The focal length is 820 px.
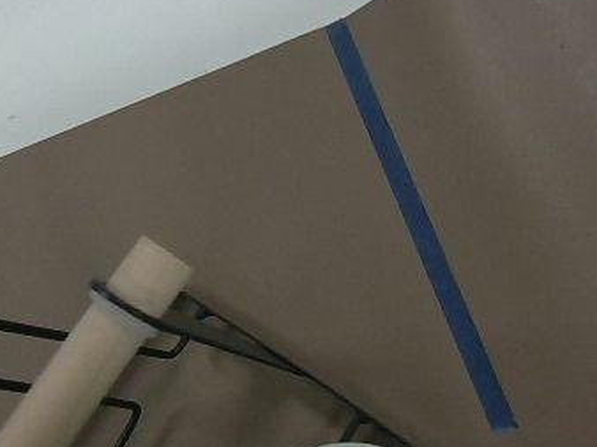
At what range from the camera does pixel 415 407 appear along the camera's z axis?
33.5cm

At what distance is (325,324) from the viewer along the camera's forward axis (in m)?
0.349

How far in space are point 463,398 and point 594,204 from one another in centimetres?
9.8

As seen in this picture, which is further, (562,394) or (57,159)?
(57,159)

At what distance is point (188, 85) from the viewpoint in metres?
0.386

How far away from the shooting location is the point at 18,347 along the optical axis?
0.369 metres

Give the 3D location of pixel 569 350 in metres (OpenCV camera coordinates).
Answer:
(0.110, 0.051, 0.331)

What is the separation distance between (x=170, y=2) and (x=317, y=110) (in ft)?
0.637

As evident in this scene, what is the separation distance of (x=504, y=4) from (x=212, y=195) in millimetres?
157

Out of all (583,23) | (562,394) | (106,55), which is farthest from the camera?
(106,55)

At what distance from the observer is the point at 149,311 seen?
0.176 m

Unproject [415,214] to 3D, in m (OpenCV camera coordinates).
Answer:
(0.051, -0.004, 0.355)

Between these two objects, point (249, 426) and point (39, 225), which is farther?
point (39, 225)

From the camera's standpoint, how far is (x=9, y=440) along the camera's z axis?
0.171 meters

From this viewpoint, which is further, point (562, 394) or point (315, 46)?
point (315, 46)

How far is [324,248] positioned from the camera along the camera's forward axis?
0.358 m

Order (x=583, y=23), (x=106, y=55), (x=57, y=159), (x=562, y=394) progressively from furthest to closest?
(x=106, y=55), (x=57, y=159), (x=583, y=23), (x=562, y=394)

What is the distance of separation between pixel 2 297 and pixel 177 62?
0.652 feet

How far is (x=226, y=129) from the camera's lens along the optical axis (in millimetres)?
378

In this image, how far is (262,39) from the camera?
1.657ft

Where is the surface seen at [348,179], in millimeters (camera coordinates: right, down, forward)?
(22, -20, 363)

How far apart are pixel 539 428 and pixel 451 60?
0.163 m
